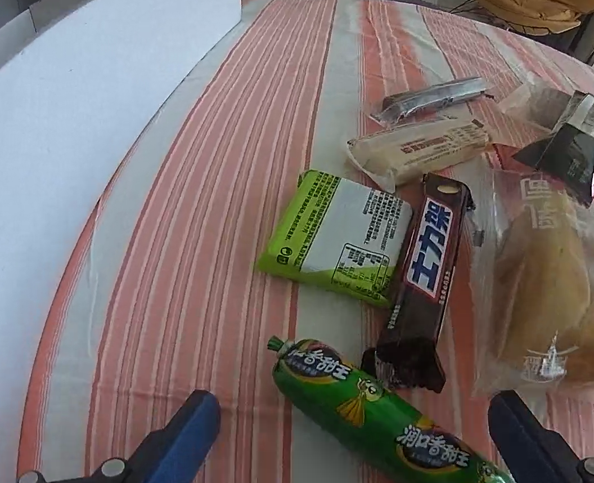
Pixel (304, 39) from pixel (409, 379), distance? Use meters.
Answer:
Somewhere around 0.314 m.
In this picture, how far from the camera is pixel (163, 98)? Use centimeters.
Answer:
Around 22.5 cm.
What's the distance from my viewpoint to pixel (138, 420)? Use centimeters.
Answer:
Maybe 11.6 cm.
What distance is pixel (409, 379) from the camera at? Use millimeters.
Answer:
116 mm or so.
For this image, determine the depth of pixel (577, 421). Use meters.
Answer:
I'd say 0.103 m.
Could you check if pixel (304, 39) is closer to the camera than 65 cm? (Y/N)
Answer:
Y
